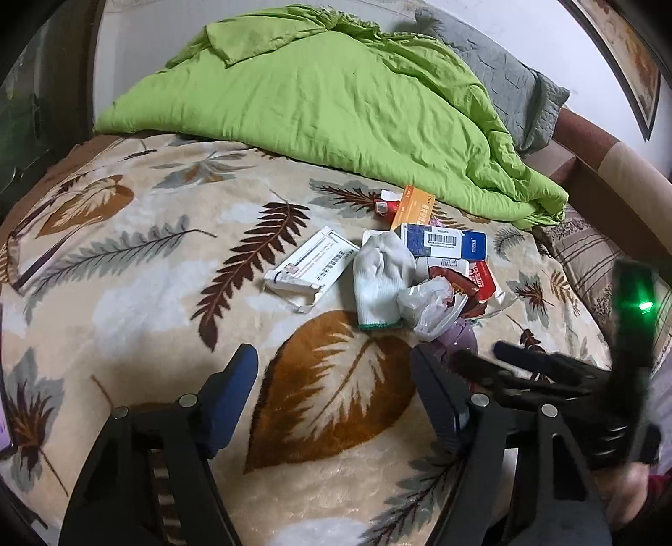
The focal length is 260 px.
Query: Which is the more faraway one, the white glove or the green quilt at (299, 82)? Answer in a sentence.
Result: The green quilt is farther.
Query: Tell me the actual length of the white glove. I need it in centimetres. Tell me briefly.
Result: Estimated 8.9 centimetres.
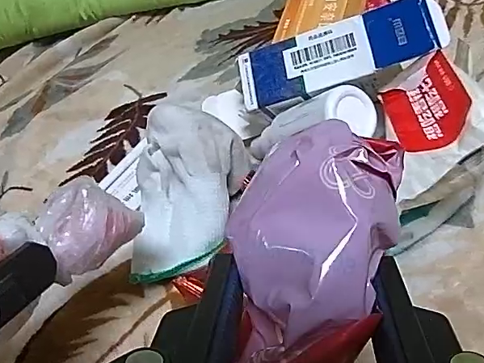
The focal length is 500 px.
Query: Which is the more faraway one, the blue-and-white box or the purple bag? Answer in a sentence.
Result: The blue-and-white box is farther.
